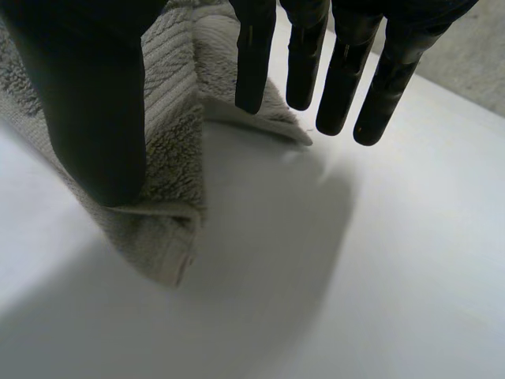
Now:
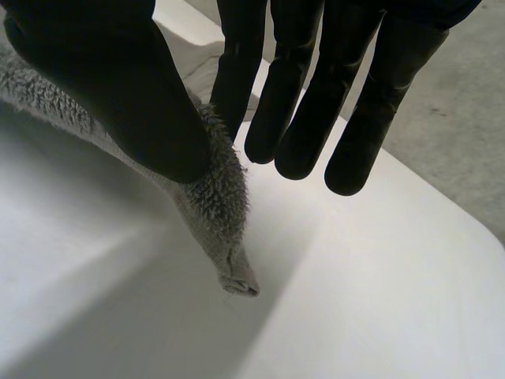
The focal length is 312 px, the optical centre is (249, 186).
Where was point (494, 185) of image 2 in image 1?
out of view
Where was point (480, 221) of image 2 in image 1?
out of view
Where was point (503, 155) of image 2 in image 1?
out of view
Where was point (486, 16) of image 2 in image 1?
out of view
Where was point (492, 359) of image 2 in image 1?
out of view
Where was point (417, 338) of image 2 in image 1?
out of view
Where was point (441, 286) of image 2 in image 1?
out of view
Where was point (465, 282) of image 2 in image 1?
out of view
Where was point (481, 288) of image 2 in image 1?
out of view
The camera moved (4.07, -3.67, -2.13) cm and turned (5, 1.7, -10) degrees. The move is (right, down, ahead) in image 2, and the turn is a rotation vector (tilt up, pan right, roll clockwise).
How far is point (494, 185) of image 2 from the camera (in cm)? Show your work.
Same point in image 1: out of view, so can't triangulate
Depth by eye ≈ 55.1 cm
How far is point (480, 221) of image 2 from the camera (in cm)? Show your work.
Same point in image 1: out of view, so can't triangulate
Depth by eye ≈ 57.8 cm
